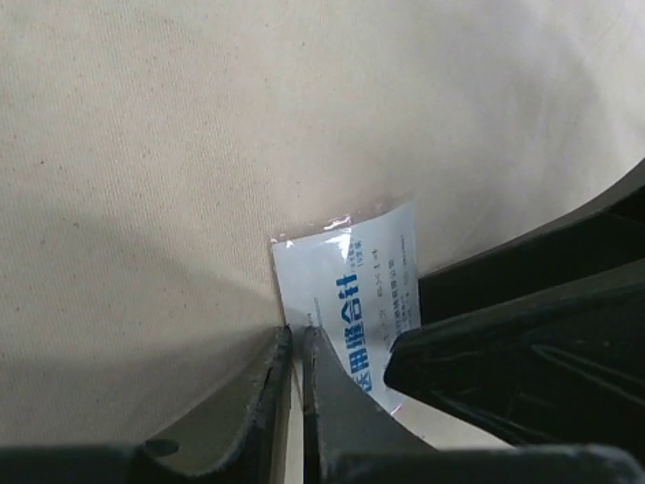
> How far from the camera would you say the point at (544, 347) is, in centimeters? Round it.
about 12 centimeters
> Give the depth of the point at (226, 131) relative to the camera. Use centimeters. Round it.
about 13 centimeters
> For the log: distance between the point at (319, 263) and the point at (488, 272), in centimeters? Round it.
about 6 centimeters
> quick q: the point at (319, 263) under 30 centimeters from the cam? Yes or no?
yes
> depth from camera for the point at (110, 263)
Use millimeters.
about 120 millimeters
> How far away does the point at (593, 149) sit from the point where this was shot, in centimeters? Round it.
about 25 centimeters
